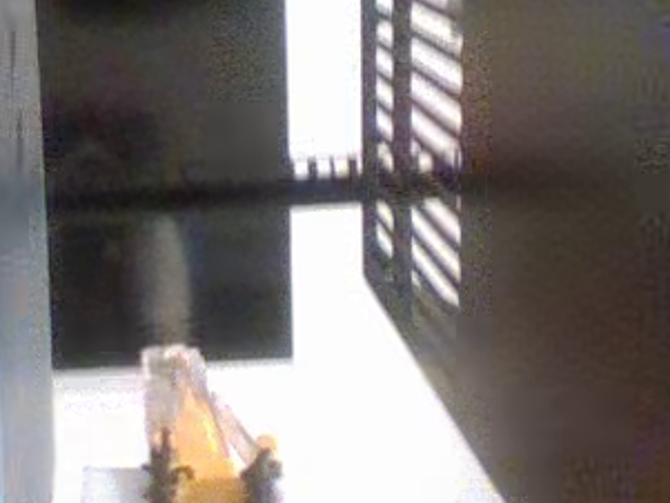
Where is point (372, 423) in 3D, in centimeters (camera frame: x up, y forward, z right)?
(-33.8, 268.5, 7.3)

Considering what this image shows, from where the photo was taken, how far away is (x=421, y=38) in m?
0.542

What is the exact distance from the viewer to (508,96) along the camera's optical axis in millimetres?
435

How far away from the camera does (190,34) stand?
1.222m

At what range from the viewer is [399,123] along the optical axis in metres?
0.586

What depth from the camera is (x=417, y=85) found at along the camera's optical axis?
55.0cm

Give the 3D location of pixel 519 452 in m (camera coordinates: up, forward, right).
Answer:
(-0.064, 0.445, 0.059)

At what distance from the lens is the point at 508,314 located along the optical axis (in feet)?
1.468

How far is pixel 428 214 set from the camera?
54.5 cm

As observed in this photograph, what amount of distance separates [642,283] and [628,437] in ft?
0.137

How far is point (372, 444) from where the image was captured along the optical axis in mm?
2707

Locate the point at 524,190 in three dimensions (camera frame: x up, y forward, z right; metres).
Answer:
(0.019, 0.424, 0.058)

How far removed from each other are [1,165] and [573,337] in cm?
17.8

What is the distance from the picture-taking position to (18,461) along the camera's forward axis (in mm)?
300

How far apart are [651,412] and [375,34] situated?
12.77 inches
